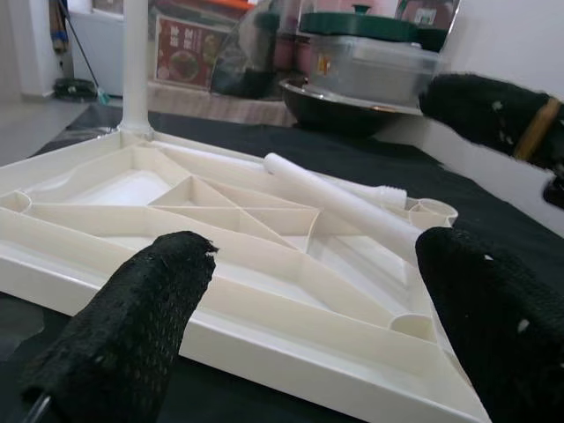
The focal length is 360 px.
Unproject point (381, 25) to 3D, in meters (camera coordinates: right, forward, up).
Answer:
(0.229, 0.850, 0.445)

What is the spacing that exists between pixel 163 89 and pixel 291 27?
0.46 meters

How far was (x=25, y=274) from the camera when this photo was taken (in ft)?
0.81

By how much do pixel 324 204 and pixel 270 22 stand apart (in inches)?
36.67

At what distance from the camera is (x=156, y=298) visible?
0.07m

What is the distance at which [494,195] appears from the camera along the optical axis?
0.76 metres

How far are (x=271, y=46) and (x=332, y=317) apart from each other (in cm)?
107.4

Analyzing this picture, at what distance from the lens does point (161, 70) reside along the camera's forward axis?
1065 millimetres

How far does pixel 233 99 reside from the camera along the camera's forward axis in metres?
1.10

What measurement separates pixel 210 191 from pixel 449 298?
35.8 cm

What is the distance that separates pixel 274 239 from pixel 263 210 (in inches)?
1.70

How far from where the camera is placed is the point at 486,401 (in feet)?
0.24

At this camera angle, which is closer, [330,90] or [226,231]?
[226,231]

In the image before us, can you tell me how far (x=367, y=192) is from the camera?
1.574 ft

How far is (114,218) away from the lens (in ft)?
1.08

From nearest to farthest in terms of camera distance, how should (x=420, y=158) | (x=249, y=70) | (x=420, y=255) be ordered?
1. (x=420, y=255)
2. (x=420, y=158)
3. (x=249, y=70)

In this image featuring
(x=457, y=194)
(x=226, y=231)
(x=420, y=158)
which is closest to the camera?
(x=226, y=231)

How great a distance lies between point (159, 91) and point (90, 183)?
0.76 meters

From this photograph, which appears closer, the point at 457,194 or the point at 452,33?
the point at 457,194

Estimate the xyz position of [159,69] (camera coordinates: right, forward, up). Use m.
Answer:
(-0.376, 1.063, 0.426)

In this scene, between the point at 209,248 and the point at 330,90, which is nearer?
the point at 209,248

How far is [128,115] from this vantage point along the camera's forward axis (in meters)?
0.53

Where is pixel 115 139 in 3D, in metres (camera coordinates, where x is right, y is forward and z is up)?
(-0.243, 0.505, 0.102)
